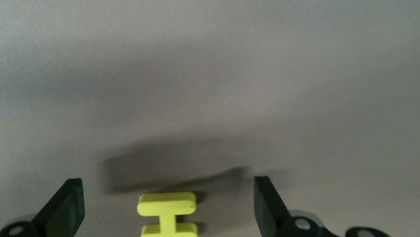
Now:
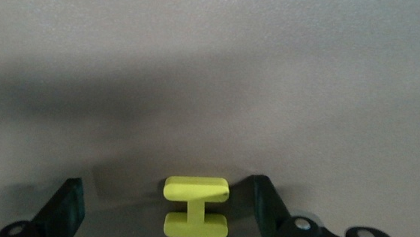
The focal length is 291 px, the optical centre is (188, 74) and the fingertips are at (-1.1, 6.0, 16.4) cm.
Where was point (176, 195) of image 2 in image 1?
[148, 211]
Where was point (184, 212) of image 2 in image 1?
[157, 224]
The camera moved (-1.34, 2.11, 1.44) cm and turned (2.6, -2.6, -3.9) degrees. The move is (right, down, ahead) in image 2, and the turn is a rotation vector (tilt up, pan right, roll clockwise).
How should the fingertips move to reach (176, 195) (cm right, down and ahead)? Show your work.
Same point in image 1: (148, 211)
Lens distortion: small
Without the rotation = (148, 211) rotated by (-2.6, 2.6, 3.9) degrees = (151, 224)
Disparity in y = 224 - 195 = 29 px
Pixels from centre = 224 - 74 = 150 px
Depth = (focal length × move down - pixels from centre × move ahead) / disparity = (291 × 2.11 - 150 × 1.44) / 29 = (614.01 - 216) / 29 = 398.01 / 29 = 13.7 cm
Right of the camera = (x - centre x) × depth / focal length = (176 - 188) × 13.7 / 291 = -0.6 cm
Down from the camera = (y - centre y) × depth / focal length = (195 - 74) × 13.7 / 291 = 5.7 cm
From the fingertips = (right, down, depth) - fingertips = (-0.6, 5.7, 13.7) - (-1.1, 6.0, 16.4) = (0.5, -0.3, -2.7) cm
Between the fingers? maybe
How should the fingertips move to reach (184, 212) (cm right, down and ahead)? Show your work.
Same point in image 1: (157, 224)
Lens distortion: small
Without the rotation = (157, 224) rotated by (-2.6, 2.6, 3.9) degrees = (159, 238)
Disparity in y = 238 - 212 = 26 px
Pixels from centre = 238 - 74 = 164 px
Depth = (focal length × move down - pixels from centre × move ahead) / disparity = (291 × 2.11 - 164 × 1.44) / 26 = (614.01 - 236.16) / 26 = 377.85 / 26 = 14.5 cm
Right of the camera = (x - centre x) × depth / focal length = (184 - 188) × 14.5 / 291 = -0.2 cm
Down from the camera = (y - centre y) × depth / focal length = (212 - 74) × 14.5 / 291 = 6.9 cm
From the fingertips = (right, down, depth) - fingertips = (-0.2, 6.9, 14.5) - (-1.1, 6.0, 16.4) = (0.9, 0.9, -1.9) cm
Between the fingers? yes
